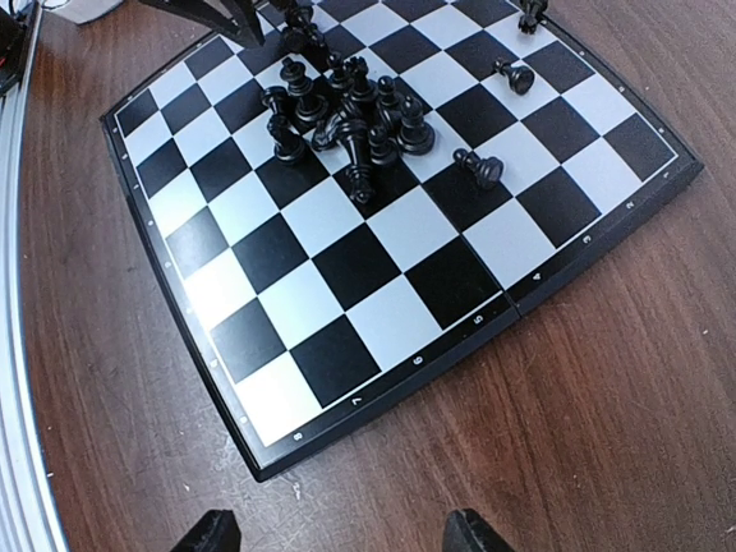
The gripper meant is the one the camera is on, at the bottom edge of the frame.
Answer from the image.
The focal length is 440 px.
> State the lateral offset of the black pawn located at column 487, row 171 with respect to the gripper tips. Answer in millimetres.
69 to the right
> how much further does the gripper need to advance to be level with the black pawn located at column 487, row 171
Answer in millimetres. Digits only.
133
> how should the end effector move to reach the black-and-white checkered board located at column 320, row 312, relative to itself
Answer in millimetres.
8 to the left, 3 up and 118 forward
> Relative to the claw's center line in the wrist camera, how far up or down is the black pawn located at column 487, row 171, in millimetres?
68 up
